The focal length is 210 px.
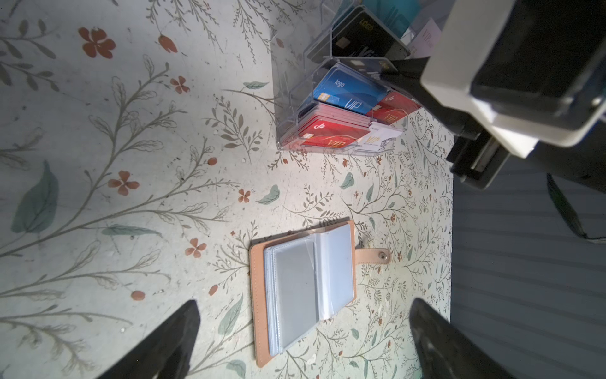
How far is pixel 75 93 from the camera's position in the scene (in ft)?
0.400

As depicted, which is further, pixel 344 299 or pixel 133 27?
pixel 344 299

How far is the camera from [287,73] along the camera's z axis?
22.3 centimetres

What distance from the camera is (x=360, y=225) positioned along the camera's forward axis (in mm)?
319

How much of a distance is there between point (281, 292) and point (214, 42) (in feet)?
0.707

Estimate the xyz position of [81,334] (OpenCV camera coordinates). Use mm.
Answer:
(-128, 78, 122)

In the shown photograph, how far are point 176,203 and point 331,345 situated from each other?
247 millimetres

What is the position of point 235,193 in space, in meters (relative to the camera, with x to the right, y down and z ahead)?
(-0.060, 0.003, 0.187)

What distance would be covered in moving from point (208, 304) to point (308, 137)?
16.2 centimetres

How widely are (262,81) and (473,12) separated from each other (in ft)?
0.563

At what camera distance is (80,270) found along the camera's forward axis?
12.2 cm

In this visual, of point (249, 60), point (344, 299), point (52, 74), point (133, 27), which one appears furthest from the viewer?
point (344, 299)

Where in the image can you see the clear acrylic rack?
(284,98)

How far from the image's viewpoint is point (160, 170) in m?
0.149

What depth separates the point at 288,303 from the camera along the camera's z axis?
21.3 centimetres

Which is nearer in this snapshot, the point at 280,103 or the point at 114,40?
the point at 114,40

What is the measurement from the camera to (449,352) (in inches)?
2.68

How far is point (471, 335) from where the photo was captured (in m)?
0.635
